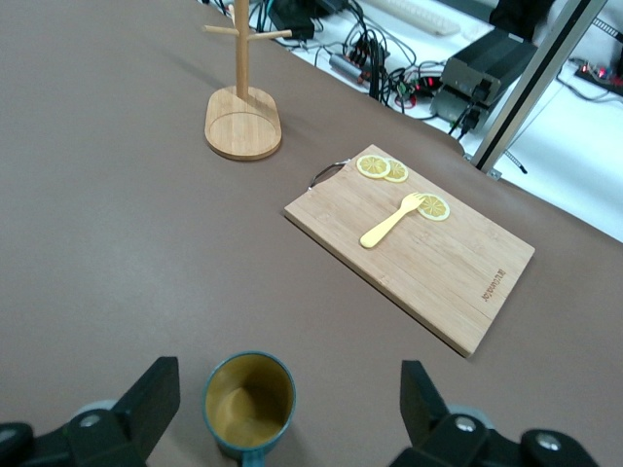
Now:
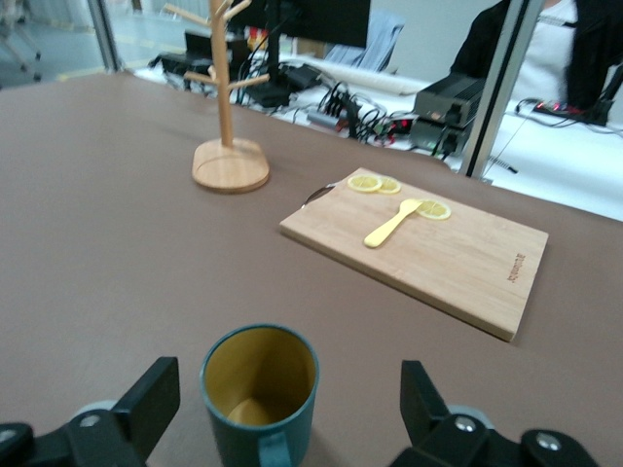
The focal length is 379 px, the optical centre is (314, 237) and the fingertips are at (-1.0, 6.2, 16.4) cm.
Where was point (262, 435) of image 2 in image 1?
[246, 452]
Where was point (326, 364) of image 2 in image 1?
[308, 362]
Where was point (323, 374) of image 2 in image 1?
[304, 370]
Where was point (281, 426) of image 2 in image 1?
[260, 448]
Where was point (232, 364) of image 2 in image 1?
[227, 374]
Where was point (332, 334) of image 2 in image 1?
[317, 333]
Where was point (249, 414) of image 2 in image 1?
[238, 401]
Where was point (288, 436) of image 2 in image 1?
[265, 450]
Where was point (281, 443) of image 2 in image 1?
[259, 457]
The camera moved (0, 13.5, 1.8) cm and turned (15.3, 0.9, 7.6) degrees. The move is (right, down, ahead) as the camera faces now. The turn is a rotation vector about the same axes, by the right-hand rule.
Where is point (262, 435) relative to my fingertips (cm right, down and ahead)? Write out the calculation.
Match in image 1: (246, 452)
Lens distortion: small
Without the rotation = (246, 452) rotated by (-15.3, -0.9, -7.6) degrees = (267, 625)
Parallax in y = 625 - 435 = 190 px
Pixels from centre = 625 - 237 = 388 px
Depth = (focal length * move down - pixels from centre * move ahead) / parallax = (379 * 13.5 - 388 * 1.8) / 190 = (5116.5 - 698.4) / 190 = 4418.1 / 190 = 23.3 cm
Right of the camera = (x - centre x) * depth / focal length = (262 - 314) * 23.3 / 379 = -3.2 cm
Down from the camera = (y - centre y) * depth / focal length = (435 - 237) * 23.3 / 379 = 12.2 cm
Offset = (right, down, depth) - fingertips = (-3.2, 12.2, 23.3) - (-1.0, 6.2, 16.4) = (-2.2, 6.0, 6.9) cm
Is that point where the fingertips would close? no
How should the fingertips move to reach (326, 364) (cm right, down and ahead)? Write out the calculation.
Match in image 1: (308, 362)
Lens distortion: small
Without the rotation = (308, 362) rotated by (-15.3, -0.9, -7.6) degrees = (327, 488)
Parallax in y = 488 - 364 = 124 px
Pixels from centre = 488 - 237 = 251 px
Depth = (focal length * move down - pixels from centre * move ahead) / parallax = (379 * 13.5 - 251 * 1.8) / 124 = (5116.5 - 451.8) / 124 = 4664.7 / 124 = 37.6 cm
Right of the camera = (x - centre x) * depth / focal length = (326 - 314) * 37.6 / 379 = 1.2 cm
Down from the camera = (y - centre y) * depth / focal length = (364 - 237) * 37.6 / 379 = 12.6 cm
Offset = (right, down, depth) - fingertips = (1.2, 12.6, 37.6) - (-1.0, 6.2, 16.4) = (2.2, 6.4, 21.2) cm
Is that point where the fingertips would close? no
